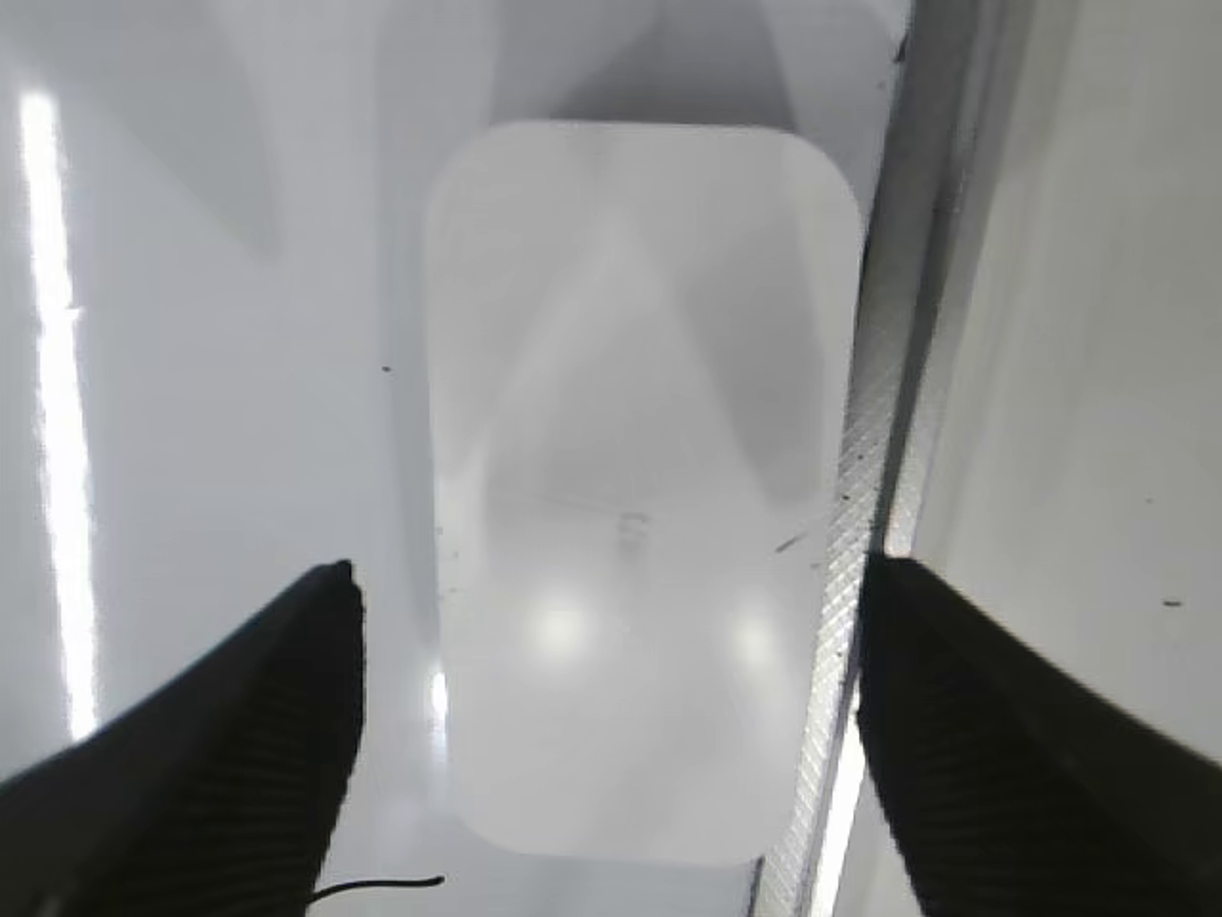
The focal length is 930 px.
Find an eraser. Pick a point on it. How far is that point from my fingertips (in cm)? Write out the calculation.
Where the fingertips would meet: at (606, 620), depth ≈ 12.1 cm
Eraser: at (642, 478), depth ≈ 13.6 cm
Ahead = object depth − fingertip depth = 13.6 − 12.1 = 1.5 cm
Right of the fingertips ≈ 0.5 cm
Down from the fingertips ≈ -1.7 cm
Total distance = √(ahead² + right² + down²) = √(1.5² + 0.5² + (-1.7)²) = 2.3 cm
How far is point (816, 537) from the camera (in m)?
0.138
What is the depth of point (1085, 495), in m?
0.170
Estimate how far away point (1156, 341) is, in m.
0.159
